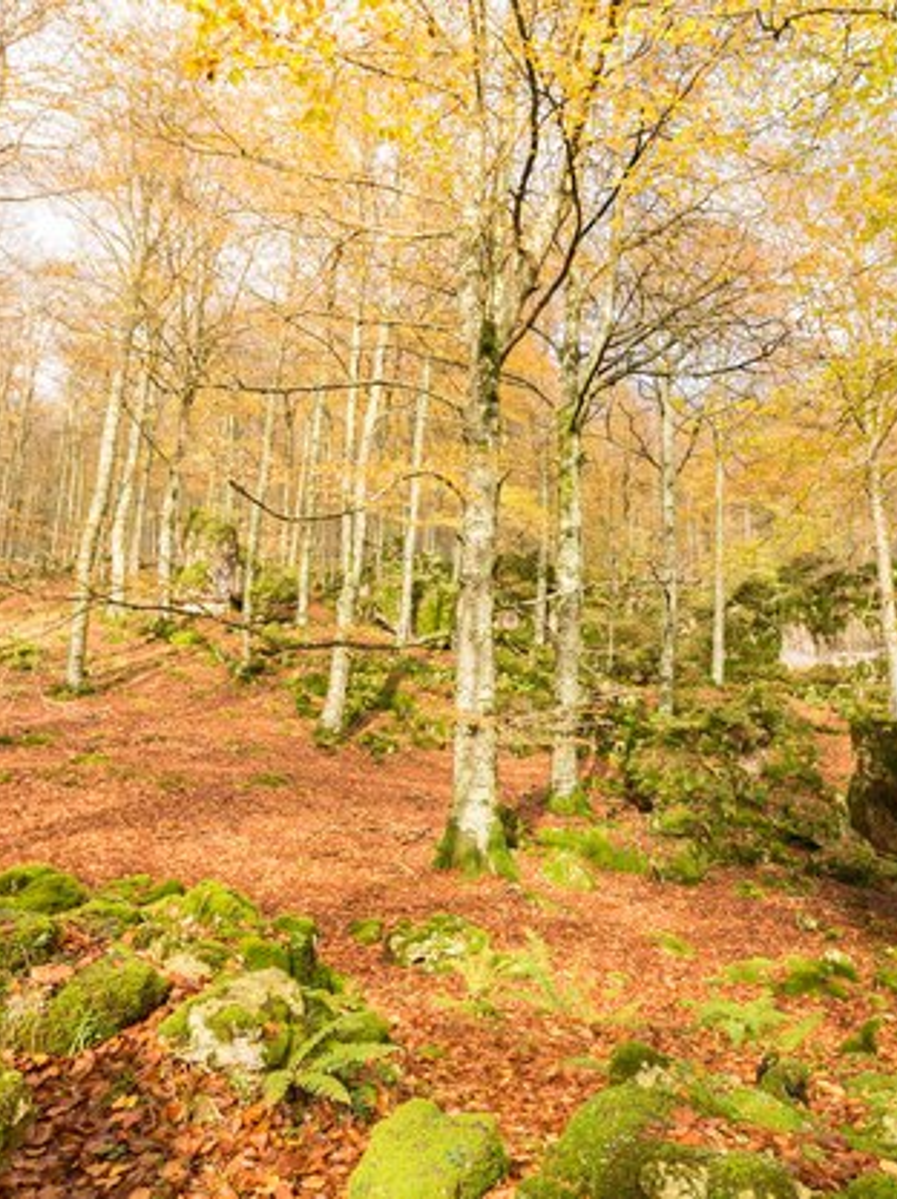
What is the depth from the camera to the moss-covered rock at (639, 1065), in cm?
389.1
